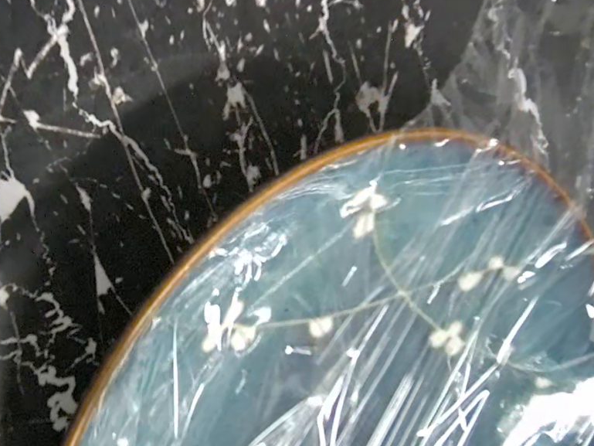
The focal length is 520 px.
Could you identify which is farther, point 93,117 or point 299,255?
point 299,255

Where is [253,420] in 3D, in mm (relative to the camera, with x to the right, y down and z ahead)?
(-14, 55, 160)

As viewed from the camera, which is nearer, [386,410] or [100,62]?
[100,62]

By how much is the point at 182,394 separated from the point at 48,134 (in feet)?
0.244

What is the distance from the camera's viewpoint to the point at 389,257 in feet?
0.581

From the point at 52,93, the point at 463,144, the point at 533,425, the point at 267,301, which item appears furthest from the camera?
the point at 533,425

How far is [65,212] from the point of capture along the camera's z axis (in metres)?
0.122

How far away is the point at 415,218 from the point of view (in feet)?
0.583

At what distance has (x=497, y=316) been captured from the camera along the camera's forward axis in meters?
0.210

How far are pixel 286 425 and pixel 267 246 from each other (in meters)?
0.057

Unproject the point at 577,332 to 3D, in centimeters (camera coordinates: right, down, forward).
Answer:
(9.4, 3.6, 23.0)

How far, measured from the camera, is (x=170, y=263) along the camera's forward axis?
0.144 m

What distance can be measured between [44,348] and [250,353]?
0.058 metres

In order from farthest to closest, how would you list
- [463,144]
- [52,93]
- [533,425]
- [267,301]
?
[533,425] > [463,144] > [267,301] > [52,93]

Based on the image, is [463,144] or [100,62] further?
[463,144]

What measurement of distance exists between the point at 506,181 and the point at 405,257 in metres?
0.040

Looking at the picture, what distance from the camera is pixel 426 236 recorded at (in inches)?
7.20

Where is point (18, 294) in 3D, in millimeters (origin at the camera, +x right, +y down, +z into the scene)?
(-69, 18, 118)

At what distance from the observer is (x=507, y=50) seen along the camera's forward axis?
214mm

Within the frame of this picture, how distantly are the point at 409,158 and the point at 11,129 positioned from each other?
4.38 inches

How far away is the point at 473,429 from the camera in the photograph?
21.8cm

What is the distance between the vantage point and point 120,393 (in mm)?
125

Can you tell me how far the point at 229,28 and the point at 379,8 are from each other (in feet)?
0.179
